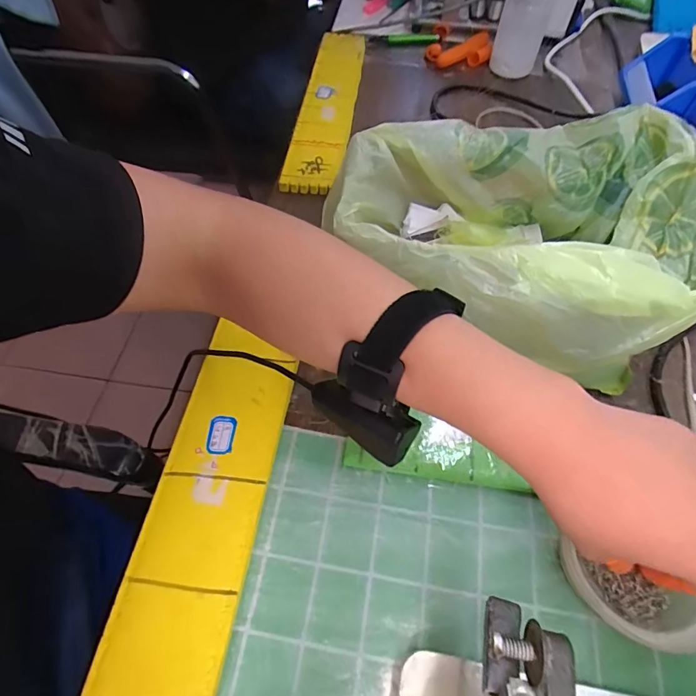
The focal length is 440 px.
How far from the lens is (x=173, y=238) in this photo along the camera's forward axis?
225 millimetres

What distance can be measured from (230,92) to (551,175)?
0.644 m

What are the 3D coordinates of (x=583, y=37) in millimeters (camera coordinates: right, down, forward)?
(377, -495, 701)

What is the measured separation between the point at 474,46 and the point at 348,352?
2.082 ft

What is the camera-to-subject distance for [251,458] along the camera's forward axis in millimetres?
341

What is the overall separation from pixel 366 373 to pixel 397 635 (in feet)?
0.614

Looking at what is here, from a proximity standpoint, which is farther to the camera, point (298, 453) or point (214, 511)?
point (298, 453)

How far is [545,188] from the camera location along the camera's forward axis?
0.381m

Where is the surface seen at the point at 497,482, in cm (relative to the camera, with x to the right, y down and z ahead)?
(11.4, 10.3, 33.7)

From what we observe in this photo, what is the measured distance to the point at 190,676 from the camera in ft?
0.897

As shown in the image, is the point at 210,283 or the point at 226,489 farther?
the point at 226,489

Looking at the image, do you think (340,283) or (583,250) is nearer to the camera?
(340,283)

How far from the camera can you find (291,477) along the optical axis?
347 mm

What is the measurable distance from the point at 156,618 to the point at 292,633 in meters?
0.090

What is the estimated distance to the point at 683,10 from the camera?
70.4 cm

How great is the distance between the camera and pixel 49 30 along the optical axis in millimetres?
718

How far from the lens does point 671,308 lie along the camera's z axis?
315mm

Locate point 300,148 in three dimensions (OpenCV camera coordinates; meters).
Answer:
(-0.059, -0.248, 0.546)

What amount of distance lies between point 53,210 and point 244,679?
29.4 centimetres

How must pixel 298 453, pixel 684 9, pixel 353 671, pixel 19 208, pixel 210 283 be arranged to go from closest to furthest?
pixel 19 208 → pixel 210 283 → pixel 353 671 → pixel 298 453 → pixel 684 9

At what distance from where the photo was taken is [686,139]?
344 mm

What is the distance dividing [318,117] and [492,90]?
22.9 centimetres

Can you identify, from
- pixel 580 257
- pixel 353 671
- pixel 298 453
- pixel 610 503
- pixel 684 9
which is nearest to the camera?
pixel 610 503
